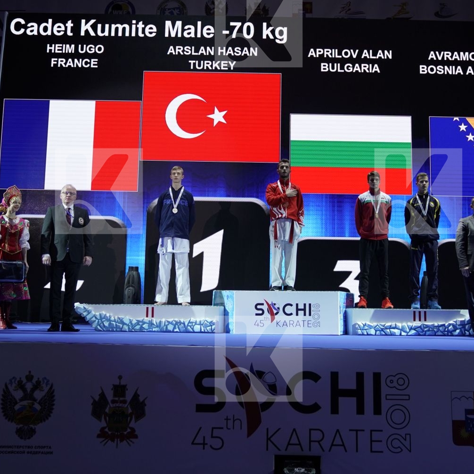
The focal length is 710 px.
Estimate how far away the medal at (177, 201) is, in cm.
899.7
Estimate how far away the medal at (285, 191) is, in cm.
906.1
